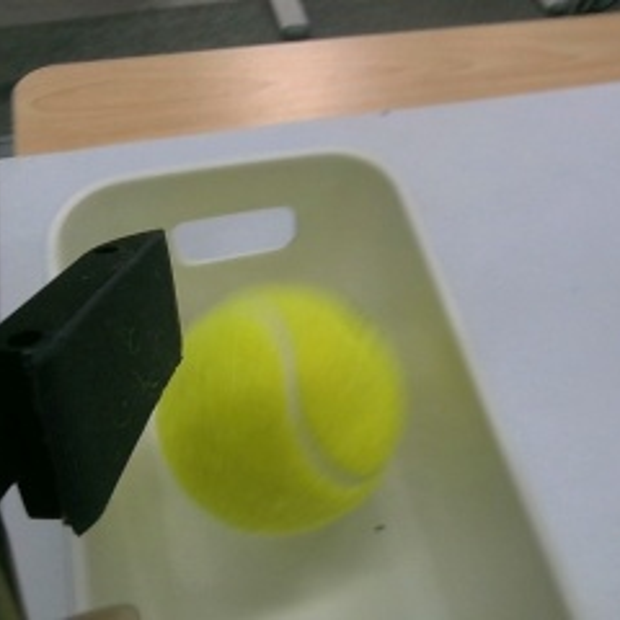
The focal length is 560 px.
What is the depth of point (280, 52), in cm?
37.9
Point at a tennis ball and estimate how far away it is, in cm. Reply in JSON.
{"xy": [277, 414], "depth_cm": 15.4}
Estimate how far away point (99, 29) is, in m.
1.419
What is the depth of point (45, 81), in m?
0.338
